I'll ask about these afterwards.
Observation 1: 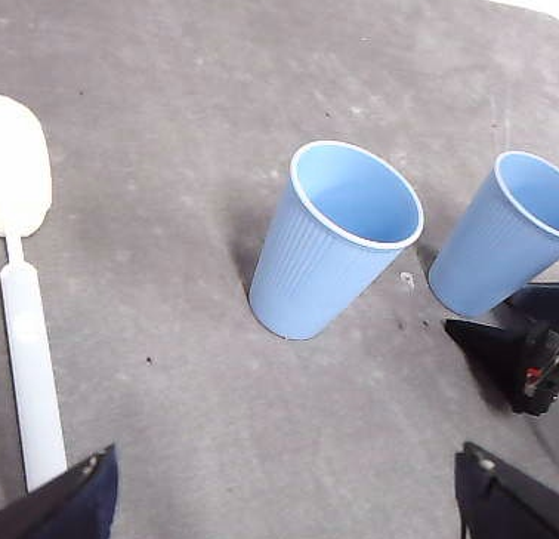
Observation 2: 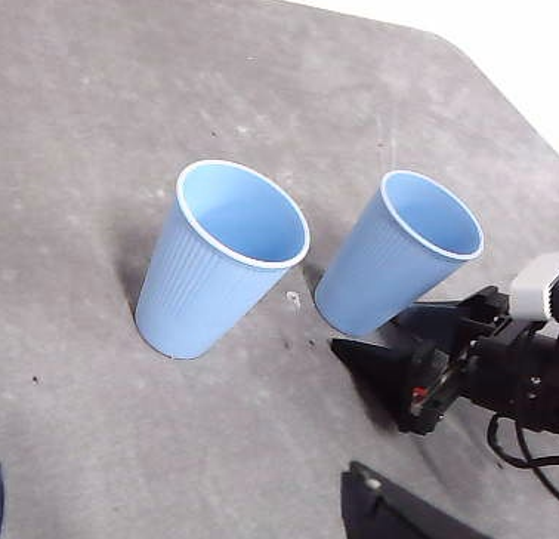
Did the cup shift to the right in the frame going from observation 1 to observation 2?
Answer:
No.
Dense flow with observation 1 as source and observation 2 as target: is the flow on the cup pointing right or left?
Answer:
Left.
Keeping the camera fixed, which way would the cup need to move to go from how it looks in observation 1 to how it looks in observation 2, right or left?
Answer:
Left.
